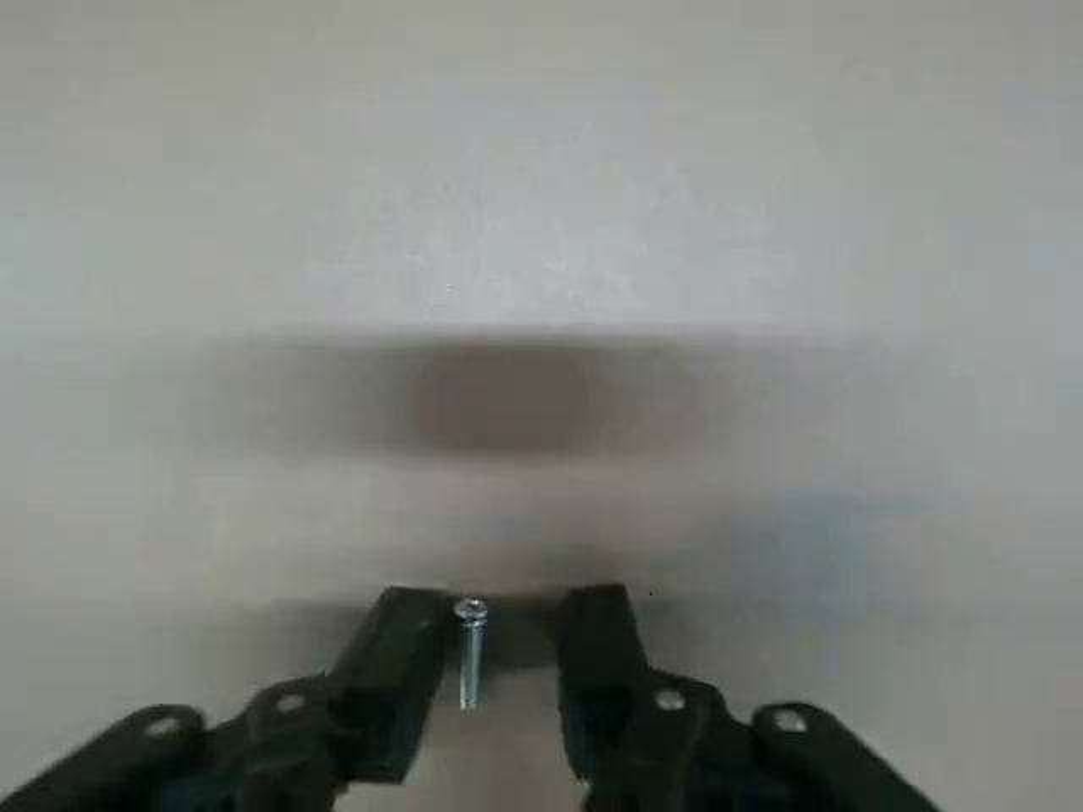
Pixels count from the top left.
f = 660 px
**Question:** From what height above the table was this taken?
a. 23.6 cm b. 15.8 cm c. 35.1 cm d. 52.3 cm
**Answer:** b. 15.8 cm

